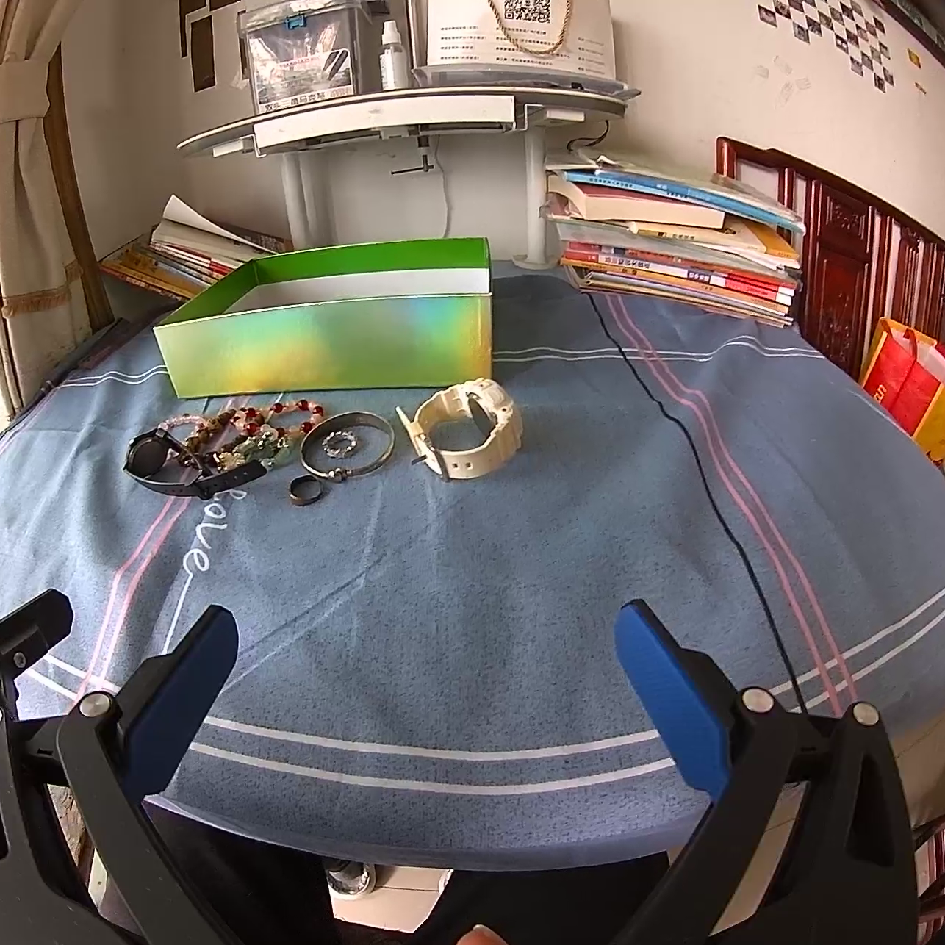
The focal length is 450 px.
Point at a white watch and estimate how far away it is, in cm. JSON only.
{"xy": [453, 403], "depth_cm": 28.1}
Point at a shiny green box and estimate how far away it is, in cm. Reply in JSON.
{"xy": [380, 313], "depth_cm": 29.3}
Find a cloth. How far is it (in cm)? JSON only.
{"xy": [428, 698], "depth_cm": 16.0}
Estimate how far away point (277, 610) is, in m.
0.194
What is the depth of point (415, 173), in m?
0.573
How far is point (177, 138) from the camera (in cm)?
50.4
